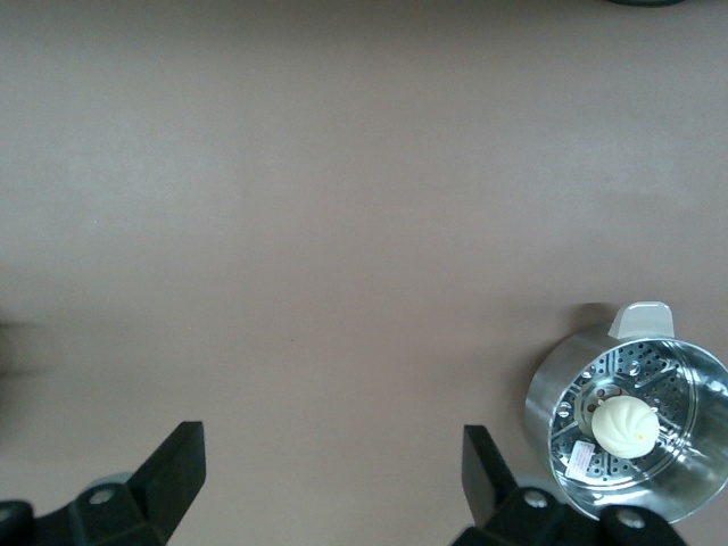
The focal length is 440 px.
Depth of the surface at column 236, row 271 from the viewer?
The camera is 55.5 cm from the surface at column 236, row 271.
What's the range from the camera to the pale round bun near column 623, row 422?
Its depth is about 55.5 cm.
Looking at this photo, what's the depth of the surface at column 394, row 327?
It's about 57.2 cm away.
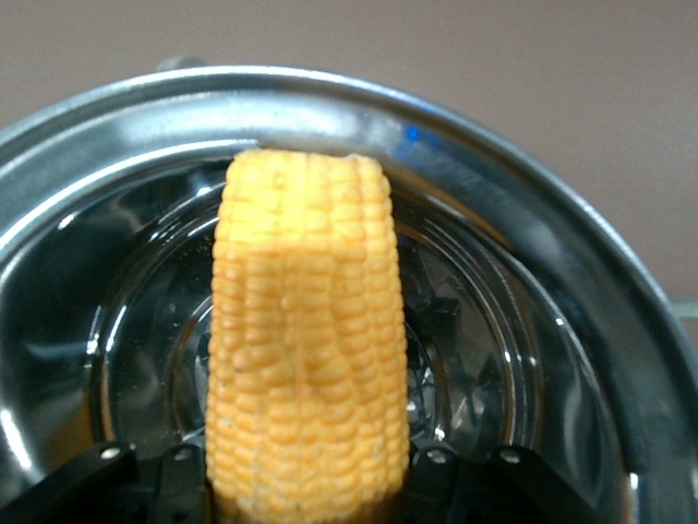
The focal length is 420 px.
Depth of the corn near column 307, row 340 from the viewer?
The camera is 9.5 cm from the corn near column 307, row 340.
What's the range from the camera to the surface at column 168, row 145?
Its depth is about 10.8 cm.
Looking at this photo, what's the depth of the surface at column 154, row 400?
It's about 17.1 cm away.
